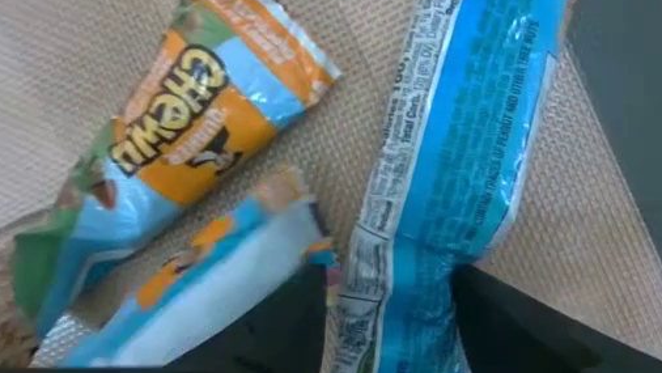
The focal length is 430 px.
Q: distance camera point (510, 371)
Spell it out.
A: Seventy-four millimetres
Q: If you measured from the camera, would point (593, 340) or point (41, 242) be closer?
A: Point (593, 340)
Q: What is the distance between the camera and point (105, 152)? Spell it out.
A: One hundred millimetres
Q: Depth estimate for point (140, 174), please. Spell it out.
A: Ninety-nine millimetres
